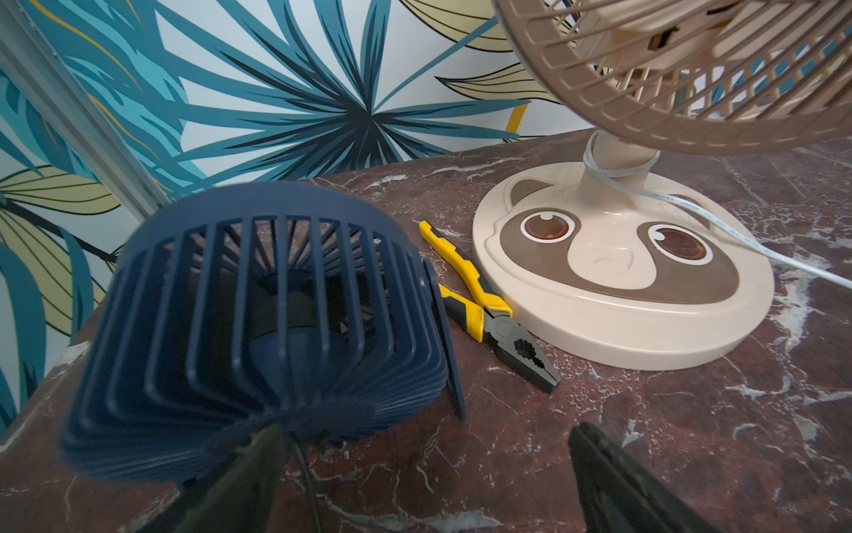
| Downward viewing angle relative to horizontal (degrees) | 45 |
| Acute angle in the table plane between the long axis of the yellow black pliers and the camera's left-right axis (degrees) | 63 |
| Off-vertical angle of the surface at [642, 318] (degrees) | 76 |
